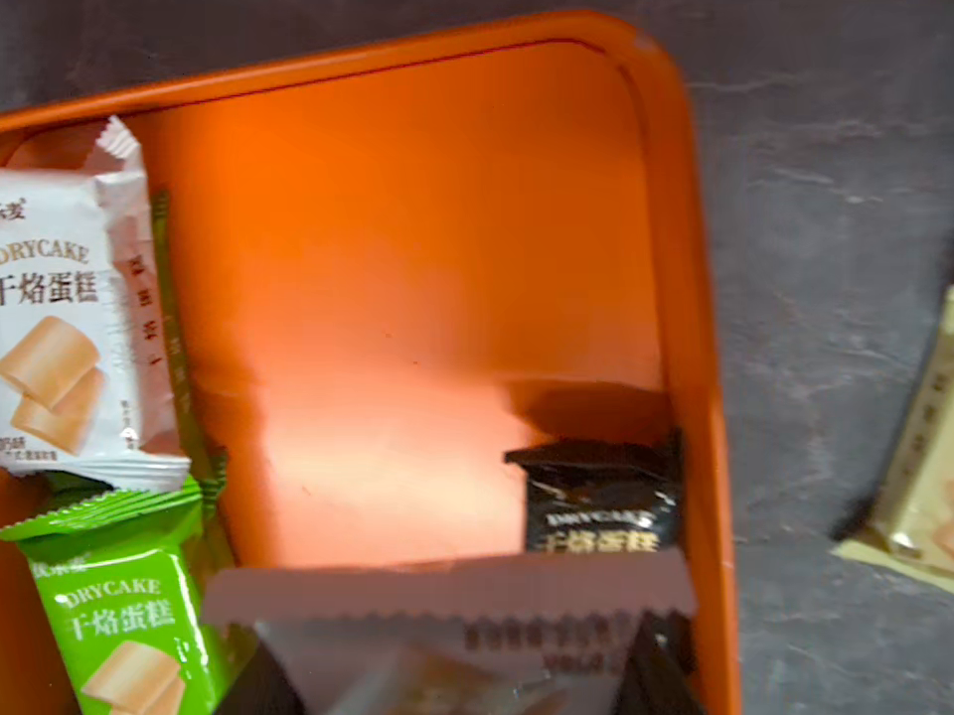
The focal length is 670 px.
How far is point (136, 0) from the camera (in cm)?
18.3
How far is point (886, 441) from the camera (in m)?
0.187
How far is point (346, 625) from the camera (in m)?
0.076
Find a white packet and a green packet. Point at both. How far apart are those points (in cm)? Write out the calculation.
White packet: pixel (54, 238), depth ~ 16.4 cm
Green packet: pixel (126, 552), depth ~ 17.9 cm
Gap in the image plane ~ 7.8 cm
Depth gap = 17.9 - 16.4 = 1.5 cm
Total distance = sqrt(gap in the image plane**2 + depth gap**2) = sqrt(7.8**2 + 1.5**2) = 7.9 cm
